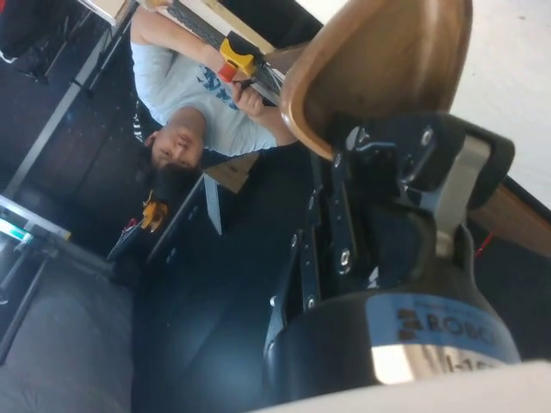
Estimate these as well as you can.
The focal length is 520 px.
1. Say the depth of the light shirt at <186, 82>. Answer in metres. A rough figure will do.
1.8 meters.
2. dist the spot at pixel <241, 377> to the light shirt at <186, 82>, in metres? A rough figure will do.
1.3 meters.
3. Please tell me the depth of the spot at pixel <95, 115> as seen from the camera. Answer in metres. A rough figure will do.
4.4 meters.
